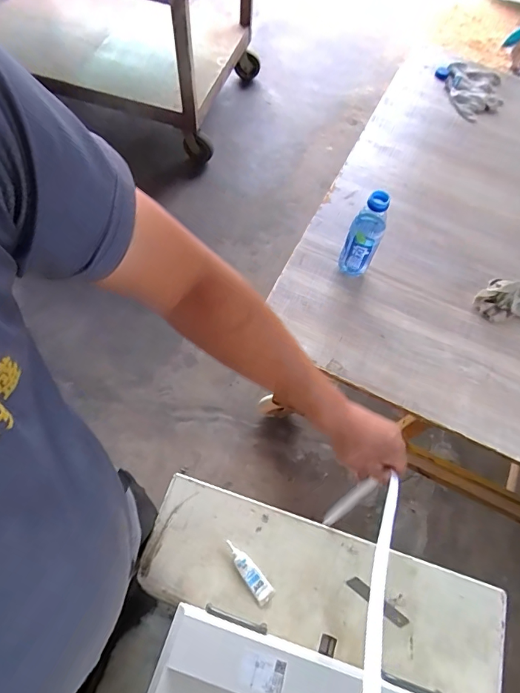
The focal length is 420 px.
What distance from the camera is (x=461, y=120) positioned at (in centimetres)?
107.5

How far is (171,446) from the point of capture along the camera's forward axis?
144.7 centimetres

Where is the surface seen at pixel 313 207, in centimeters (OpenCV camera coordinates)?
(22.1, -58.0, 174.8)

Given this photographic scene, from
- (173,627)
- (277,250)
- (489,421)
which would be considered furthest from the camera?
(277,250)

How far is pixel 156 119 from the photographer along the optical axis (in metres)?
1.79

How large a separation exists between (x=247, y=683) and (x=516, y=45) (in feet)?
8.01

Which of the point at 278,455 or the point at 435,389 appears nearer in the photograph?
the point at 435,389

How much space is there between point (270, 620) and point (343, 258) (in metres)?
0.66

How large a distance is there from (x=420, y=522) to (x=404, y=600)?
0.76 metres

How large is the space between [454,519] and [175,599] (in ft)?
3.44

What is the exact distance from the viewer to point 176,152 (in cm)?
184.3

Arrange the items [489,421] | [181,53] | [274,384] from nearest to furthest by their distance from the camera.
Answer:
[181,53], [274,384], [489,421]

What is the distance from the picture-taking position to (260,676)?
51.5cm

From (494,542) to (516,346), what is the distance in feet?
2.49

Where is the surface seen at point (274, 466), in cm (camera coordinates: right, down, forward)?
(5.0, 39.9, 139.8)

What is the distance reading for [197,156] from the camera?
1848mm

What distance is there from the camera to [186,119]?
5.843ft

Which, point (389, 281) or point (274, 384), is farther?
point (389, 281)

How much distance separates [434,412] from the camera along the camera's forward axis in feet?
2.56

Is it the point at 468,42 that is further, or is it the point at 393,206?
the point at 468,42

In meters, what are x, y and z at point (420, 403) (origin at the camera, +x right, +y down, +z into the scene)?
(0.302, 0.107, 0.786)

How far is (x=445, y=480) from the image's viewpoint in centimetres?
114.7

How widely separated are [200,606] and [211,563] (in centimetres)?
5.7
